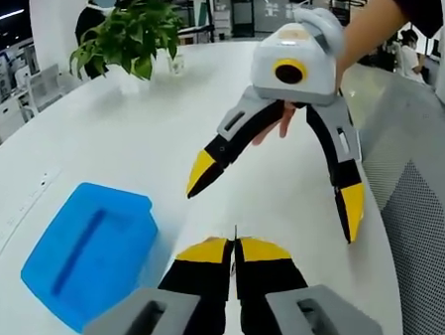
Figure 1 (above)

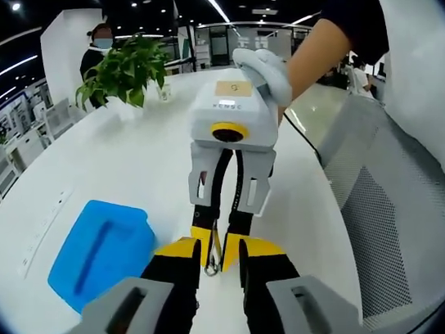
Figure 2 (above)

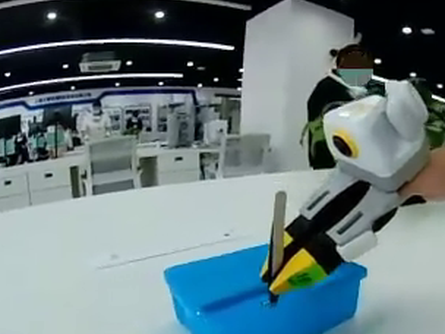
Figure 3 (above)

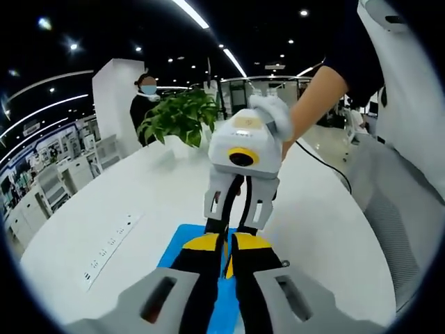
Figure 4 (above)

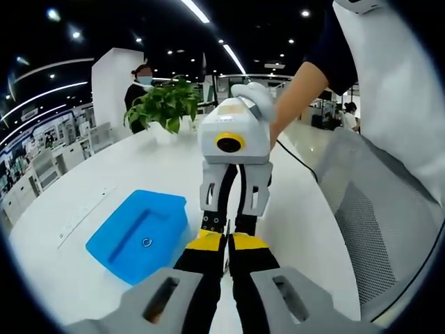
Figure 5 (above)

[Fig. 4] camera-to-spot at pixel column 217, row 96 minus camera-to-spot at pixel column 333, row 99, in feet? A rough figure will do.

By about 5 feet.

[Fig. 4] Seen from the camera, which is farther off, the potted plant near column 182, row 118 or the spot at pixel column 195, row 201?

The potted plant near column 182, row 118 is the more distant one.

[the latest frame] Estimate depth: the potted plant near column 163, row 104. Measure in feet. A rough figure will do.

That's 2 feet.

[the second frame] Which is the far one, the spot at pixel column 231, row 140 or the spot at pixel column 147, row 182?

the spot at pixel column 147, row 182

